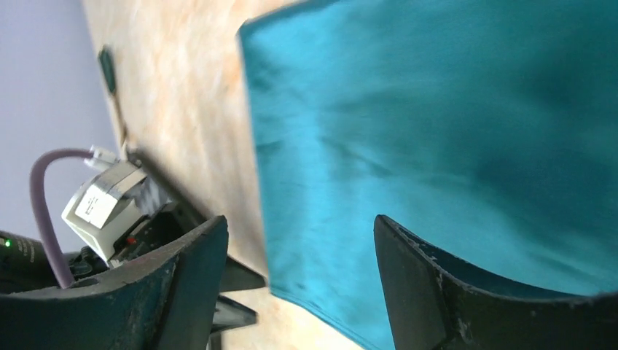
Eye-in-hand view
Question: What depth does the camera see the surface at (601, 329) at? Measure in meters. Number only.
Answer: 0.039

Question: Distance from the surface at (418, 117) to the surface at (95, 56)? Measure in meters. Number only.
Answer: 0.805

Question: When you look at this picture and think about how far things are from the camera, which would you say is nearer, the surface at (568, 133) or the surface at (418, 117)?
Answer: surface at (568, 133)

Question: Measured from the camera, is the surface at (441, 237) farther than the surface at (456, 60)?
Answer: Yes

